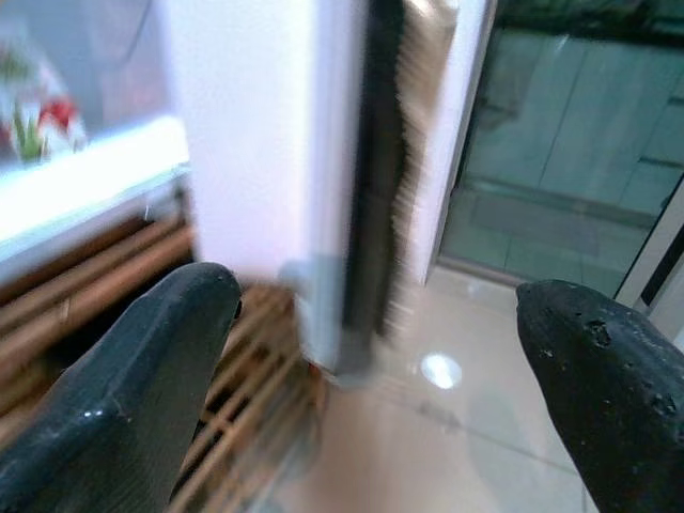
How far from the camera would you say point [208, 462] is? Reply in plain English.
From the lens, point [208, 462] is about 58.7 centimetres away.
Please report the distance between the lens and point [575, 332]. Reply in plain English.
Point [575, 332] appears at a camera distance of 7.6 centimetres.
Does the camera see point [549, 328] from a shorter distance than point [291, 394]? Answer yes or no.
Yes.
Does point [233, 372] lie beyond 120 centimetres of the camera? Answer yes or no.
No.
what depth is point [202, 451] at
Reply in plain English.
The camera is separated from point [202, 451] by 60.5 centimetres.
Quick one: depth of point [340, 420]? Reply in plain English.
From the lens, point [340, 420] is about 95.1 centimetres away.
